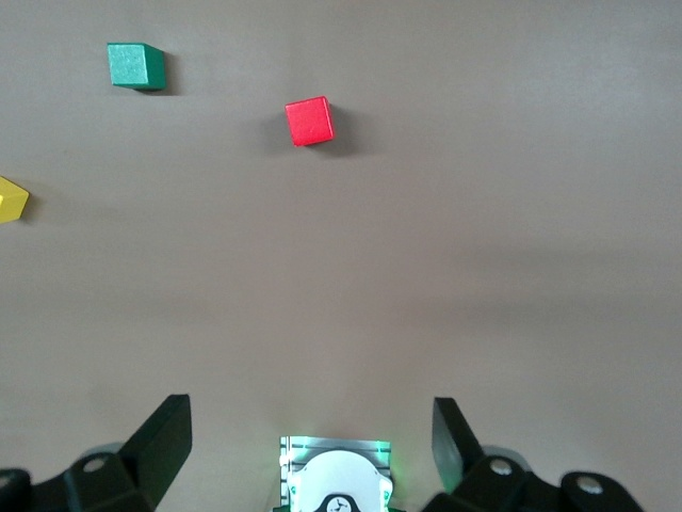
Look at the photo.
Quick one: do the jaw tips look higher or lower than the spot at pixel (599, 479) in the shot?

higher

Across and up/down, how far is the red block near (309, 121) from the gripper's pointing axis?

left 2.8 cm, up 18.7 cm

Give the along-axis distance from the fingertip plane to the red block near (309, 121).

approx. 37.0 cm

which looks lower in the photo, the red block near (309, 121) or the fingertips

the fingertips

